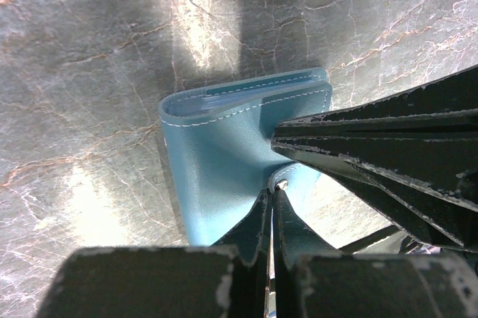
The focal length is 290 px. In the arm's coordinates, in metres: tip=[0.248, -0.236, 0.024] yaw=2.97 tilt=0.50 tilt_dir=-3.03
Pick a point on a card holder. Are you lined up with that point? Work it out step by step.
Card holder: at (221, 118)
Spot straight below the gripper: (255, 171)
Offset right in the image ≈ -0.019 m
Offset up in the image ≈ 0.053 m
Image right, in the arm's axes = (cos(yaw), sin(yaw)) = (cos(2.97), sin(2.97)) = (-0.985, 0.171)
Image up, in the arm's axes = (-sin(yaw), cos(yaw)) = (-0.171, -0.985)
Move = offset right · image right + offset up · image up = -0.019 · (-0.985, 0.171) + 0.053 · (-0.171, -0.985) = (0.010, -0.055) m
Goal = tip + move = (0.248, -0.236) + (0.010, -0.055) = (0.258, -0.291) m
Length of the move = √(0.010² + (-0.055)²) = 0.056 m
Lined up (within 0.02 m)? 0.056 ≥ 0.02, so no
